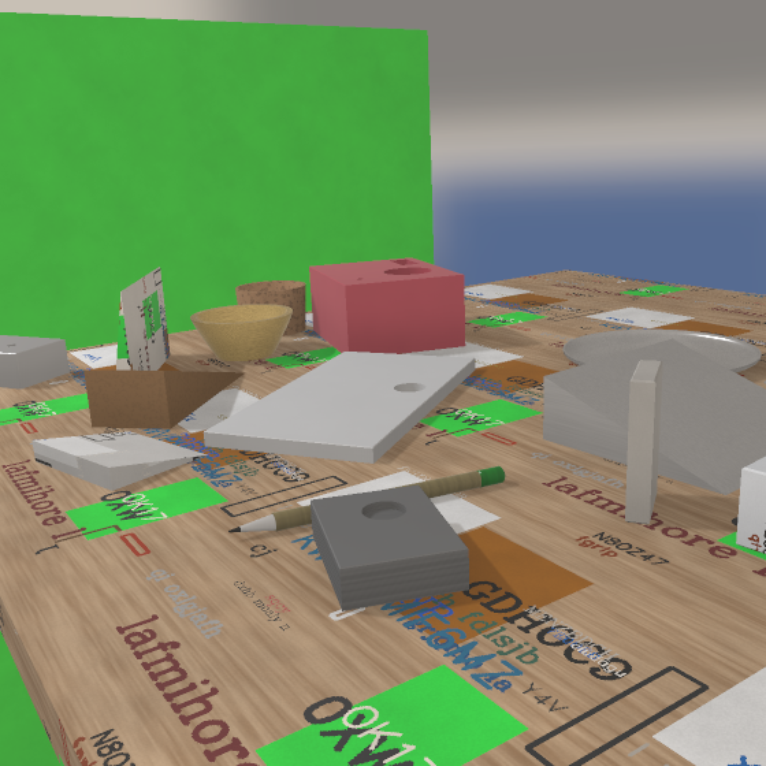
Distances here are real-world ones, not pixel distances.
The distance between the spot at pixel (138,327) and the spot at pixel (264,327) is 99 millimeters.
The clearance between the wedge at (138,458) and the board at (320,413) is 8 millimeters.
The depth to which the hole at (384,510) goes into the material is 3 millimeters.
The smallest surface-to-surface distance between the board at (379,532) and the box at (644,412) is 83 millimeters.
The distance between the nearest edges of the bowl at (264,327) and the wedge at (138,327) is 23 millimeters.
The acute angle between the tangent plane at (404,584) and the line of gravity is 0 degrees.
